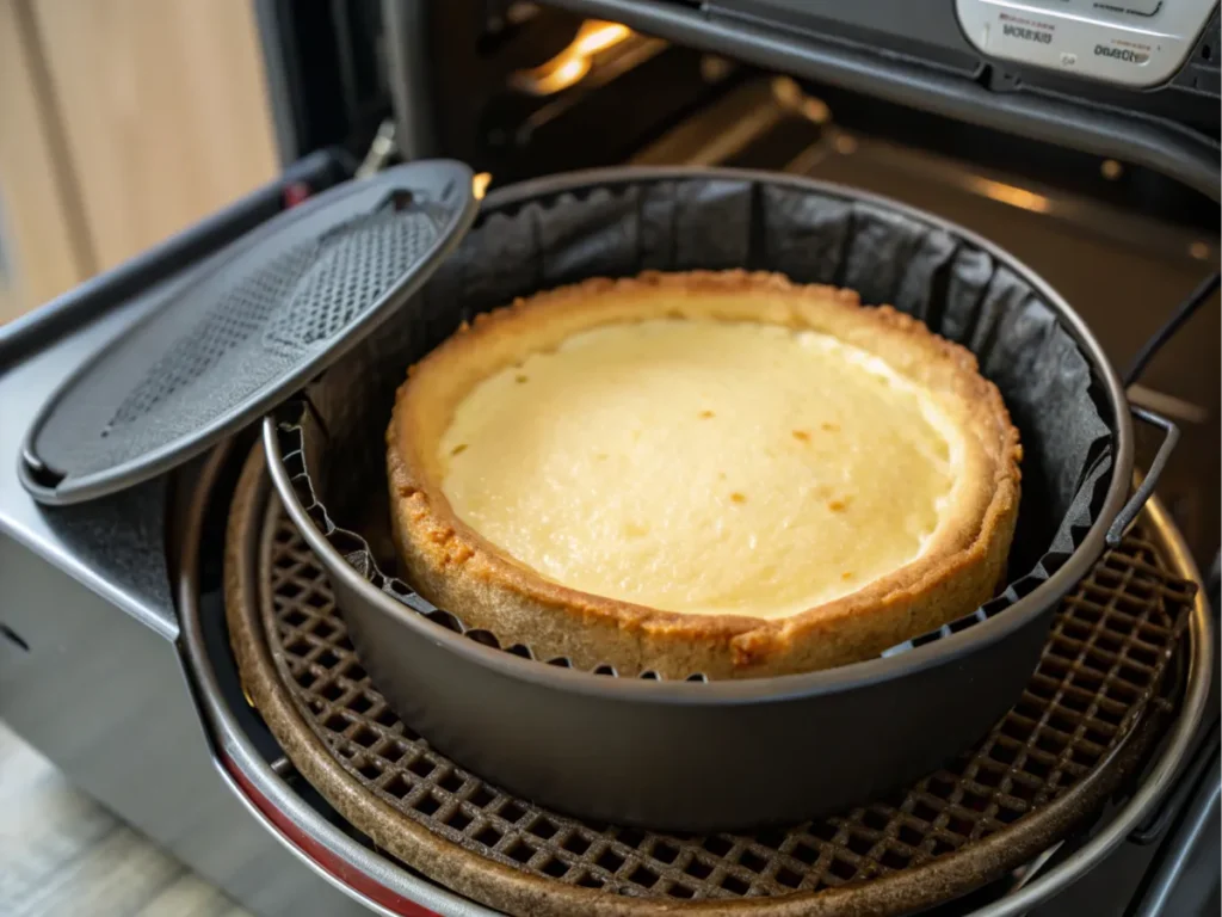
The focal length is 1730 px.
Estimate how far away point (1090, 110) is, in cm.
43.3
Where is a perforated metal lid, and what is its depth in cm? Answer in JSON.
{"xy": [248, 333], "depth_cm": 48.2}
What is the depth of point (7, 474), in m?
0.48
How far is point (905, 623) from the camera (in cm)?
43.4
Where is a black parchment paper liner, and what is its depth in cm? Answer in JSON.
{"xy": [720, 240], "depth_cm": 57.2}
